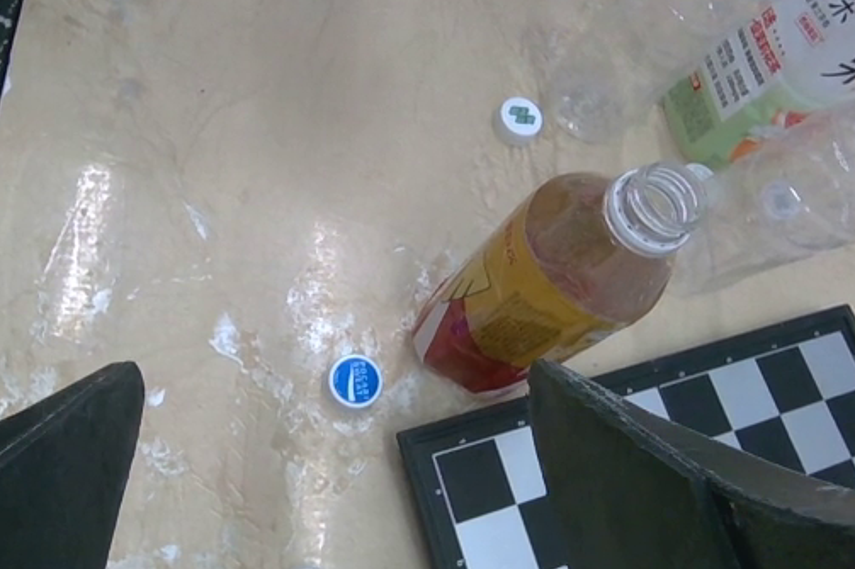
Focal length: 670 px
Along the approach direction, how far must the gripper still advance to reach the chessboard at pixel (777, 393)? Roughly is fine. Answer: Roughly 0.13 m ahead of the tips.
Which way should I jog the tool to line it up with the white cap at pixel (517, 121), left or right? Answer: Right, that's it.
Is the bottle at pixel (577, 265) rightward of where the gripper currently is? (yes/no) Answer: Yes.
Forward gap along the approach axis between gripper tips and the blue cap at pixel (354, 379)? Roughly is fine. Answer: Roughly 0.11 m ahead of the tips.
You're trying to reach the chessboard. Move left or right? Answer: Right, as far as I can tell.
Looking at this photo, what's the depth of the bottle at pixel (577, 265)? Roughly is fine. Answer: The depth is 0.24 m.
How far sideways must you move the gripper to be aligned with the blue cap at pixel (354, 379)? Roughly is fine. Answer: Best guess: 0.01 m right.
